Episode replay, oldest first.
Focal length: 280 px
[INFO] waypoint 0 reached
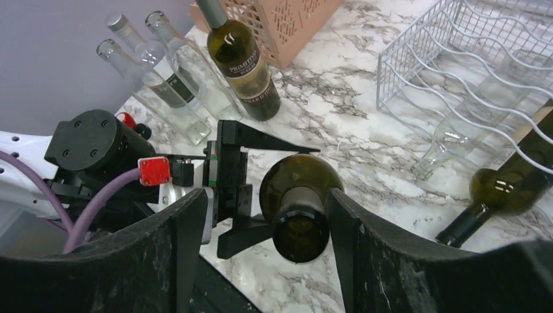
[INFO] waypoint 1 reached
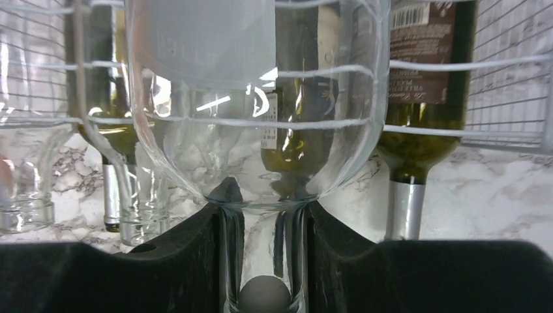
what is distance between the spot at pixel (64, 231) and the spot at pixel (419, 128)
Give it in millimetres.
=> ~416mm
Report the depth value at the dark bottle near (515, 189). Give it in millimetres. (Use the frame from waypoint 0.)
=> ~354mm
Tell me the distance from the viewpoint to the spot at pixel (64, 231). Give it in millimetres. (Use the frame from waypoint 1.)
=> ~352mm
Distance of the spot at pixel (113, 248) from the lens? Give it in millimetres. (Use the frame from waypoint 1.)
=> ~342mm
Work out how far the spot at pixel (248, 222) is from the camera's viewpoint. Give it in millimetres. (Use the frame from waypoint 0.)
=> ~299mm
